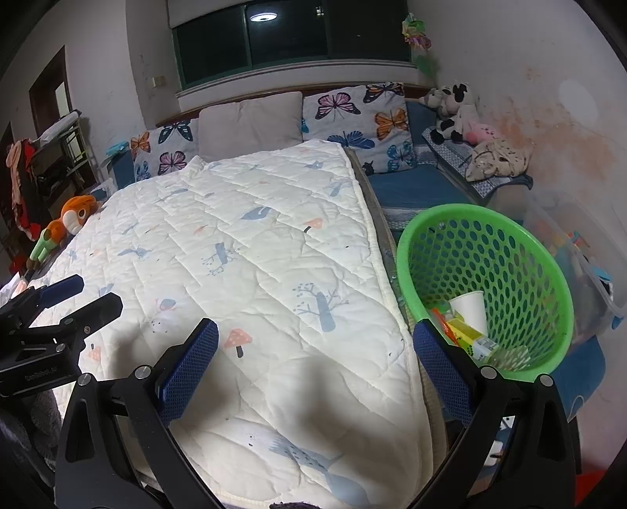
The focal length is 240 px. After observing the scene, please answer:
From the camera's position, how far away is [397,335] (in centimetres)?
19.0

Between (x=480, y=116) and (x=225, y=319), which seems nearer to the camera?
(x=225, y=319)

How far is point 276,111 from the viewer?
40.76 inches

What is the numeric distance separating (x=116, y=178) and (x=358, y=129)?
5.586 feet

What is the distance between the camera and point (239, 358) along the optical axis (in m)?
0.190

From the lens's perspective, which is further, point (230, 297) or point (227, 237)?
point (227, 237)

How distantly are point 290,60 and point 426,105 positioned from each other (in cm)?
122.7

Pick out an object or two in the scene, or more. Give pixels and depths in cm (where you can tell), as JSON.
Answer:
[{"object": "green perforated basket", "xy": [521, 250], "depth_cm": 27.7}, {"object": "white paper cup", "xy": [470, 307], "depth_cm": 33.3}, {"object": "clear plastic bin", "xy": [588, 266]}]

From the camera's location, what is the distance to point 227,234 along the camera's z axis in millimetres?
332

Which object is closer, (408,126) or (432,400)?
(432,400)

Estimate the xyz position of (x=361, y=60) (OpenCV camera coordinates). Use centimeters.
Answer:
(36.4, -152.8, 144.5)

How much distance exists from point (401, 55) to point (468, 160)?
4.529 ft

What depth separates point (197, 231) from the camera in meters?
0.348

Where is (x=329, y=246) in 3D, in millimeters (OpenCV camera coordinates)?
(17, -7, 285)

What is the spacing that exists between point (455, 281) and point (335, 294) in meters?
0.292

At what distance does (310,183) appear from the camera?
0.423 meters

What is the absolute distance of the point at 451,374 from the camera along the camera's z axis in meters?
0.067

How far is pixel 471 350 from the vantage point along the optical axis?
0.266 m
